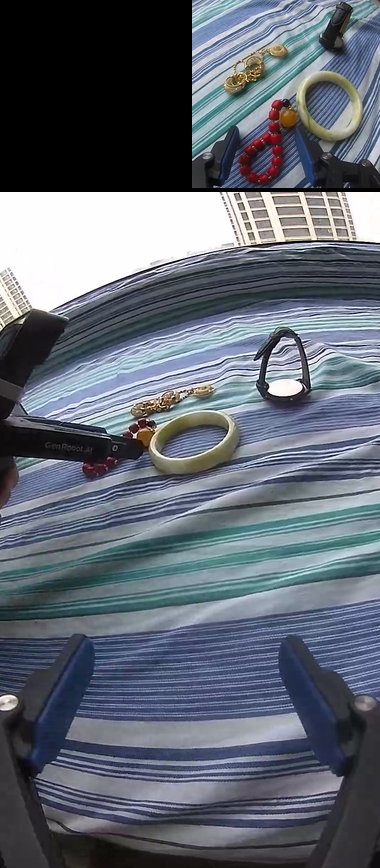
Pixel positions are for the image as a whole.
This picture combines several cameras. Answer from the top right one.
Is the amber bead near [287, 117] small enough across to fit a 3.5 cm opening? yes
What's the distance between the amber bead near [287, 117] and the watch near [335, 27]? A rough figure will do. roughly 13 cm
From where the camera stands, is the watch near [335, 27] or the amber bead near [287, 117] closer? the amber bead
